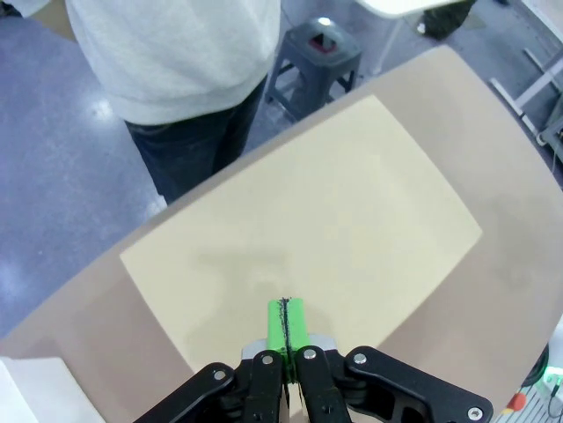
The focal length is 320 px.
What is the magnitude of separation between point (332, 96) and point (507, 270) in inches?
51.91

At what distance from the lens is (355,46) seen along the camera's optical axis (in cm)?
114.6

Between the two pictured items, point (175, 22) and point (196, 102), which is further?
point (196, 102)

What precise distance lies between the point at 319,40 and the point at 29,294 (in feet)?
5.799

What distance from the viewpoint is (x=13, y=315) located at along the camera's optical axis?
114.2cm

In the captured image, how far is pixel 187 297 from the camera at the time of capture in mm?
273

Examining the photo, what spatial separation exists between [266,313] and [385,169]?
0.637ft

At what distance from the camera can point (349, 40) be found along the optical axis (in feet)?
3.769

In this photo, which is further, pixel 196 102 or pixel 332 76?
pixel 332 76

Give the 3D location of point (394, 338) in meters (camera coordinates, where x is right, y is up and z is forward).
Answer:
(0.155, -0.168, 0.401)

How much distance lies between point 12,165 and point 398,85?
1941 mm

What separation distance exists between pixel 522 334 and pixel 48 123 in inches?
85.19

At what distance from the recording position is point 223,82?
1.587ft

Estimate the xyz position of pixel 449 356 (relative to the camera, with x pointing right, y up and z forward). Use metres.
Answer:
(0.251, -0.209, 0.402)

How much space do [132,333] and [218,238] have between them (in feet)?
0.668

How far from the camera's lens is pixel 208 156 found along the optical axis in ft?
2.218

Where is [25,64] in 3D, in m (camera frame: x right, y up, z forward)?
(-1.803, 1.064, 1.527)

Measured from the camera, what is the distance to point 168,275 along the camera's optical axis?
27.6 centimetres

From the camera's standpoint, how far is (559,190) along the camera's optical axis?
0.519m

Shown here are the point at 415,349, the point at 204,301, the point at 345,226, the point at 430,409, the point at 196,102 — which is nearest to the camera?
the point at 430,409

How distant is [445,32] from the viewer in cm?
173.0

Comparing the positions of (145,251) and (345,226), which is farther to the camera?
(345,226)

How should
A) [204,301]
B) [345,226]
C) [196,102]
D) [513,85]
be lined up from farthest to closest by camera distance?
1. [513,85]
2. [196,102]
3. [345,226]
4. [204,301]
